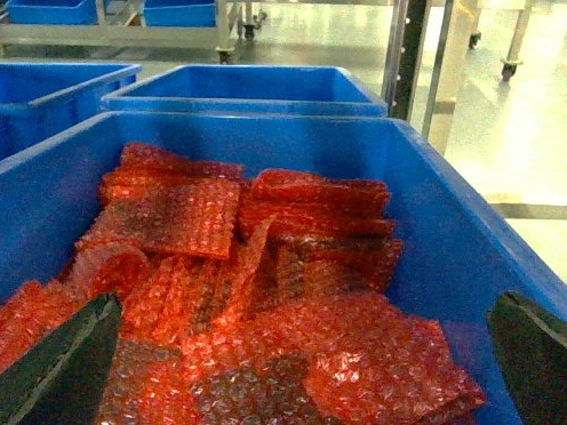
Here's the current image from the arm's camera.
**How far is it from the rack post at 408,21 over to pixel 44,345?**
About 0.775 m, straight-line.

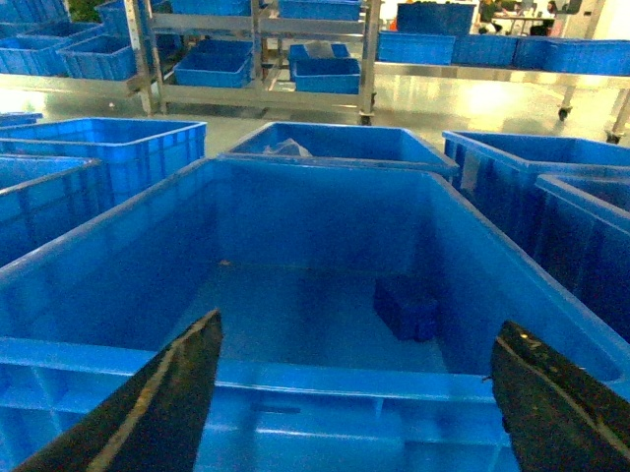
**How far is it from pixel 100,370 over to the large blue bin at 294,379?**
About 0.075 m, straight-line.

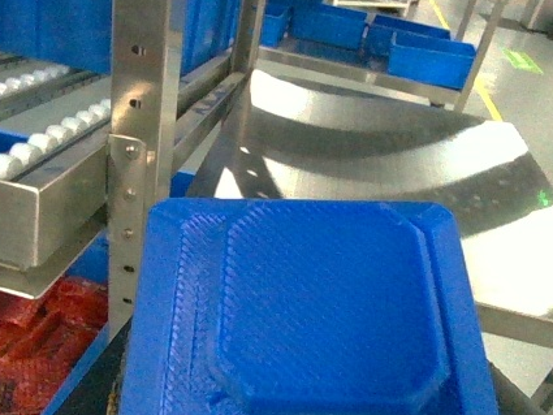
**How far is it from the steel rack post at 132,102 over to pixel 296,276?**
About 0.438 m, straight-line.

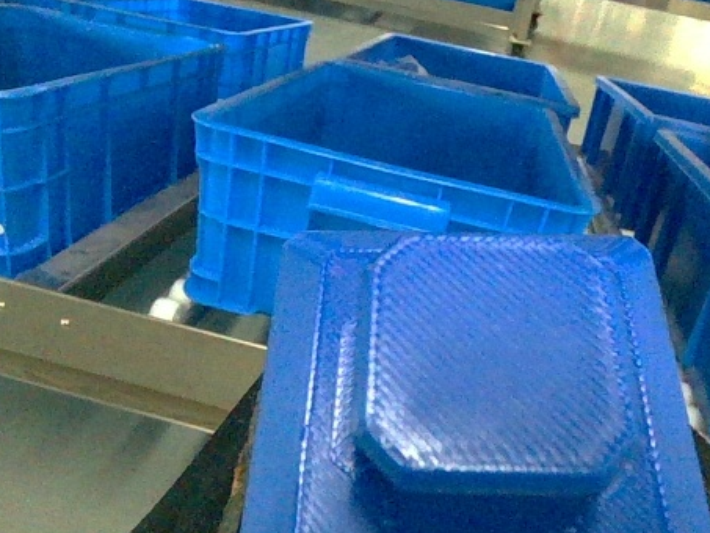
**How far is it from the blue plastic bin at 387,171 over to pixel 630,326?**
About 0.405 m, straight-line.

